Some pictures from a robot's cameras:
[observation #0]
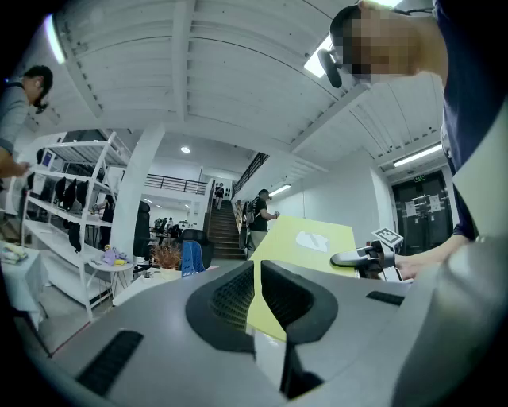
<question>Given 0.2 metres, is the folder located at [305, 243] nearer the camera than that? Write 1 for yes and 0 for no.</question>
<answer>0</answer>
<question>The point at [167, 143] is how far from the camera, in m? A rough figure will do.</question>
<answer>Roughly 5.0 metres.</answer>
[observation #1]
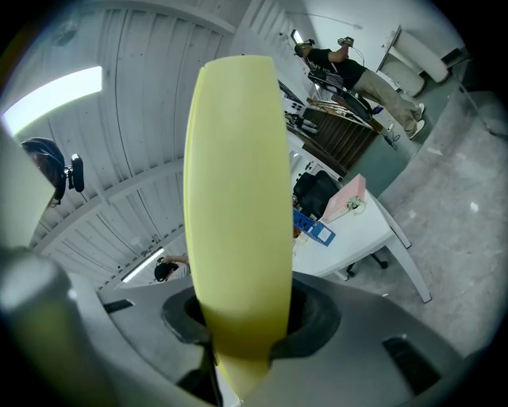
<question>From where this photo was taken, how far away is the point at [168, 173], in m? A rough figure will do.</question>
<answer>Roughly 1.5 metres.</answer>
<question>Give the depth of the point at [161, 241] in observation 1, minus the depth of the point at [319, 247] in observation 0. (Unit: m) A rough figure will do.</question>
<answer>2.2 metres.</answer>
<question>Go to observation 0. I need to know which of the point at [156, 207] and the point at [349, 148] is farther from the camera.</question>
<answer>The point at [156, 207].</answer>
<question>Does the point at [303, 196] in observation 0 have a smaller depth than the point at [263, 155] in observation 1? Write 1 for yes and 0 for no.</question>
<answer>0</answer>
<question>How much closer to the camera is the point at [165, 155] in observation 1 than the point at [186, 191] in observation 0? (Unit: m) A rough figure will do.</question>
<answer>4.5 metres.</answer>
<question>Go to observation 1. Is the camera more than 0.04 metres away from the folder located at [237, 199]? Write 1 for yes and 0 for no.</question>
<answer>1</answer>
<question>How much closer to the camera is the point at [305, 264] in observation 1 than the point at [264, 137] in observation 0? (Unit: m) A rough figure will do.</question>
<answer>1.3 metres.</answer>
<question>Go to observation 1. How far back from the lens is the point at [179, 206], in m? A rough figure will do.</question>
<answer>Roughly 2.4 metres.</answer>
